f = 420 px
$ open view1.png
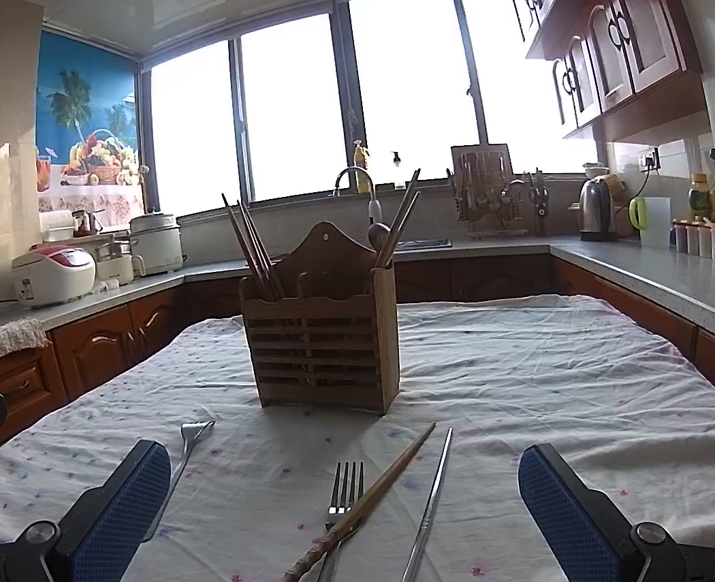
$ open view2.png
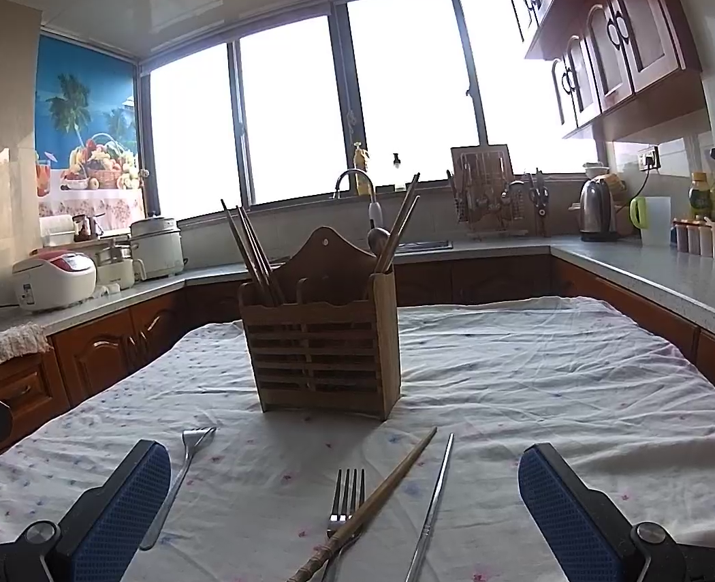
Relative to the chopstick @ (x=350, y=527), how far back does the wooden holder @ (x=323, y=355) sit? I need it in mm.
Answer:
170
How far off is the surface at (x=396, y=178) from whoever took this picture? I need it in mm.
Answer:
2042
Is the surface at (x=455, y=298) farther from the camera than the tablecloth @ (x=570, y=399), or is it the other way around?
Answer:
surface at (x=455, y=298)
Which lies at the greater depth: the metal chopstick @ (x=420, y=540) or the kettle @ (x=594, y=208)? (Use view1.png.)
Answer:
kettle
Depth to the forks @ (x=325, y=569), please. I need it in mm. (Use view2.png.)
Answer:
201
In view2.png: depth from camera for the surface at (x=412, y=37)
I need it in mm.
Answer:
1975
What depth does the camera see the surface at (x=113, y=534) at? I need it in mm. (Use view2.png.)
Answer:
66
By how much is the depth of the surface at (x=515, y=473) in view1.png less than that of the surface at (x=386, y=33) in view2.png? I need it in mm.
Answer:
1734
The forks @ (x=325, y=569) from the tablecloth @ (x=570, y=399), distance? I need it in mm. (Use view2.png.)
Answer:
285
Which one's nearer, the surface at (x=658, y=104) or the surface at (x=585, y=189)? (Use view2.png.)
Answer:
surface at (x=658, y=104)
